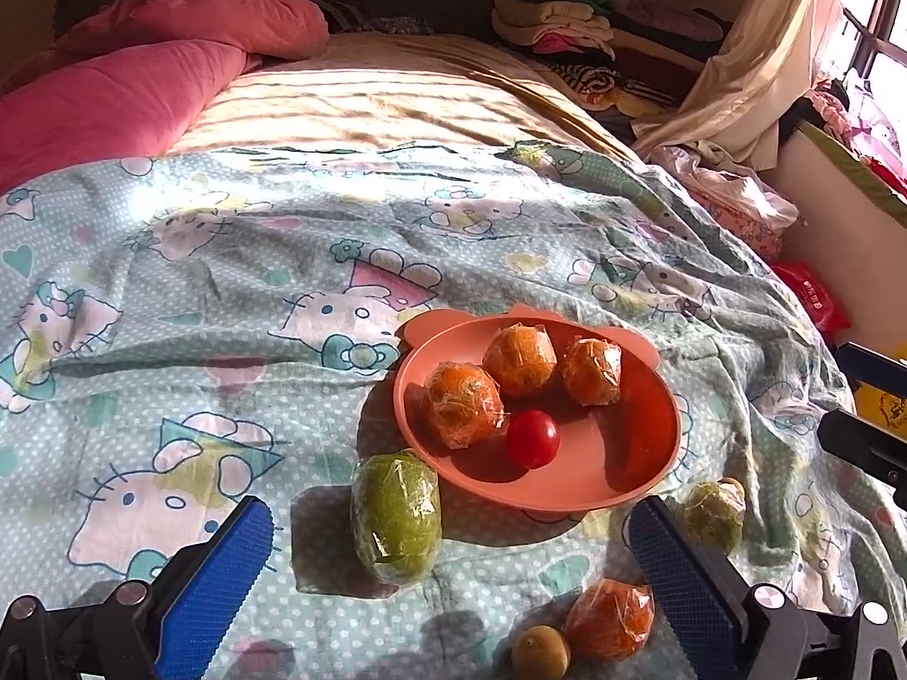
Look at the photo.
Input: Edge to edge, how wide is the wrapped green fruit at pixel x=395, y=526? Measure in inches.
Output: Somewhere near 1.4 inches.
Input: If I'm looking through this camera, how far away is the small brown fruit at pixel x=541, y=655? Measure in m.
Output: Depth: 0.155 metres.
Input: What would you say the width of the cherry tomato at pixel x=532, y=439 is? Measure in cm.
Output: roughly 2.8 centimetres
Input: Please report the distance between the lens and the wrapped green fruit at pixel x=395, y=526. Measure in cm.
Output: The depth is 16.1 centimetres.
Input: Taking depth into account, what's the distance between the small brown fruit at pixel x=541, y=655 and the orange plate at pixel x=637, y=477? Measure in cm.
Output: Just about 10.3 centimetres.
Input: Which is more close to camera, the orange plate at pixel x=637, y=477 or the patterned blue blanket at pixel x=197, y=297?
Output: Pretty sure it's the orange plate.
